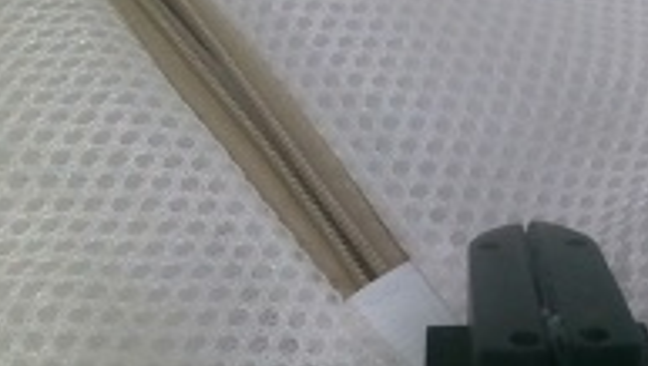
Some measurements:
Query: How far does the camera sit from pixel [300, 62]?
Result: 12.1 cm
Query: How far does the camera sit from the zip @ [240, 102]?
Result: 11.8 cm
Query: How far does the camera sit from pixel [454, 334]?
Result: 7.9 cm
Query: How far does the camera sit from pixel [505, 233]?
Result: 9.4 cm
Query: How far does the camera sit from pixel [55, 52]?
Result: 13.0 cm
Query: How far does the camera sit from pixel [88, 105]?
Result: 11.7 cm
